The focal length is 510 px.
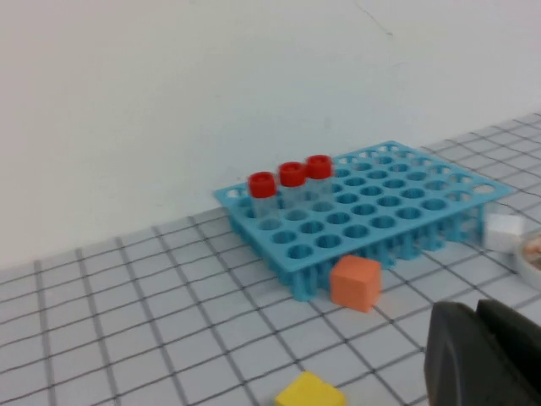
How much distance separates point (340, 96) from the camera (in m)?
0.733

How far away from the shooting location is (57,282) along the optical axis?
57.6cm

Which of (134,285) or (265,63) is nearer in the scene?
(134,285)

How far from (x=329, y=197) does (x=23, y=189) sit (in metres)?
0.346

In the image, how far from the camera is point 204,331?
0.474 m

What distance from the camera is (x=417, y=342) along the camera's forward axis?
43.5cm

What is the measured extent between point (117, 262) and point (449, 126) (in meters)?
0.567

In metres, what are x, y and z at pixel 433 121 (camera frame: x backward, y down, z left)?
(-0.829, -0.138, -0.258)

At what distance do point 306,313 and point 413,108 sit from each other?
447 millimetres

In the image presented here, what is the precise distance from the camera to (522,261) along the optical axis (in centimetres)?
49.4

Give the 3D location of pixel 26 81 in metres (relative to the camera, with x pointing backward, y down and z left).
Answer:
(-0.550, -0.133, 0.260)

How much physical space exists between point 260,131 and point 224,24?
146 mm

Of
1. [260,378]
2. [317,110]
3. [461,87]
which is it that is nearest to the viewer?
[260,378]

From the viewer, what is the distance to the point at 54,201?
2.004ft

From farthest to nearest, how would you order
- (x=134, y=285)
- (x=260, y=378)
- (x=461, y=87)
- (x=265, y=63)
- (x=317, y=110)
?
(x=461, y=87)
(x=317, y=110)
(x=265, y=63)
(x=134, y=285)
(x=260, y=378)

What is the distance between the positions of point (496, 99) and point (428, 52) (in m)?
0.183

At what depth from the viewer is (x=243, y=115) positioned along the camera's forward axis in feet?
2.219

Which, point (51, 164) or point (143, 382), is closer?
point (143, 382)

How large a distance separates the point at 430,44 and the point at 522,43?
0.649 feet

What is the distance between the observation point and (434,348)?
0.110 meters

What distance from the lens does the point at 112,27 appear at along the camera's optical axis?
0.567 m

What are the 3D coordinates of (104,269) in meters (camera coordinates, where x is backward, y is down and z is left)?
(-0.591, 0.071, 0.192)

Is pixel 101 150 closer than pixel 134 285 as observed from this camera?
No
